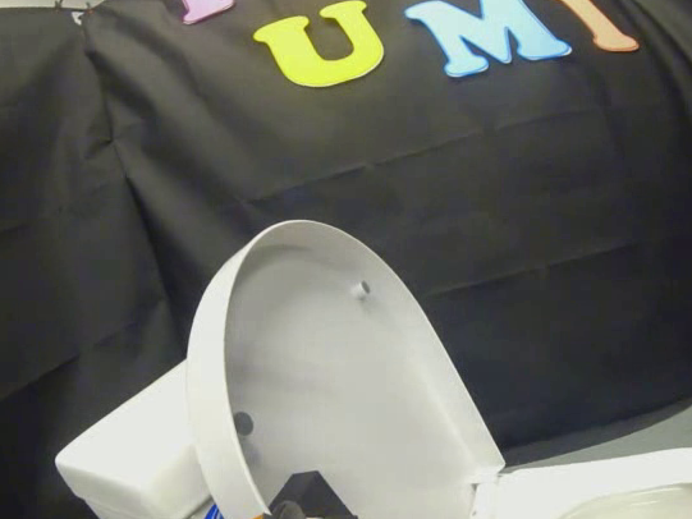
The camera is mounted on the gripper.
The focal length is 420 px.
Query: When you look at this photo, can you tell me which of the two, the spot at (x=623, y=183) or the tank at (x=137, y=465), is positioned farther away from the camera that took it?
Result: The spot at (x=623, y=183), it's more distant.
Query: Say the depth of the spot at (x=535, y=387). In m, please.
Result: It's about 1.030 m away.
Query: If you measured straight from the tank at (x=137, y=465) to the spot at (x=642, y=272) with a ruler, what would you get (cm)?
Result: It's about 122.7 cm.
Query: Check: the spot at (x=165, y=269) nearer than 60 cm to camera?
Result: no
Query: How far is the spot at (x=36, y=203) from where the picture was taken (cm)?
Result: Its depth is about 73.8 cm.
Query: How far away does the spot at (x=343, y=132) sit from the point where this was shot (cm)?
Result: That's 103.3 cm.
